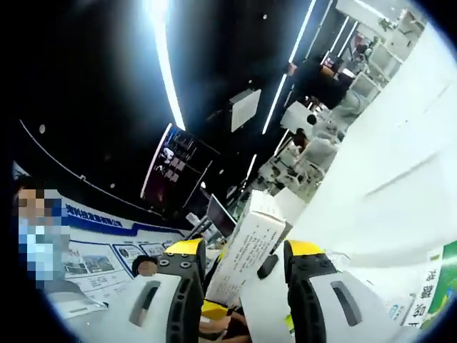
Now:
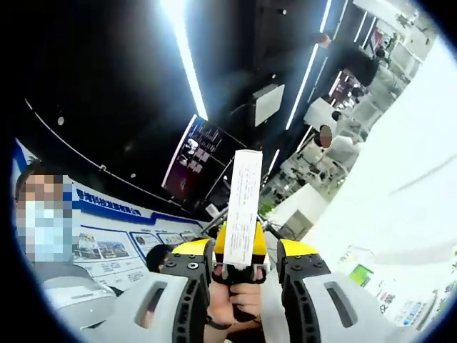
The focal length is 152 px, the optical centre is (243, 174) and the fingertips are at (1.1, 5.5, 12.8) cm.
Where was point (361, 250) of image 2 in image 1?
[335, 254]
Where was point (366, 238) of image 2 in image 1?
[343, 240]
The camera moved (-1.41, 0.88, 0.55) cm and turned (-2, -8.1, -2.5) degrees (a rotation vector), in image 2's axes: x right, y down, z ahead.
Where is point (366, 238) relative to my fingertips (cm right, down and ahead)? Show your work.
Same point in image 1: (343, 240)
Lens distortion: too large to triangulate
Estimated depth ≈ 20.6 cm
Right of the camera ≈ 24.4 cm
Down from the camera ≈ 12.7 cm
Offset = (right, down, depth) - fingertips = (24.4, 12.7, 20.6) - (1.1, 5.5, 12.8) = (23.3, 7.2, 7.8) cm
Between the fingers? no
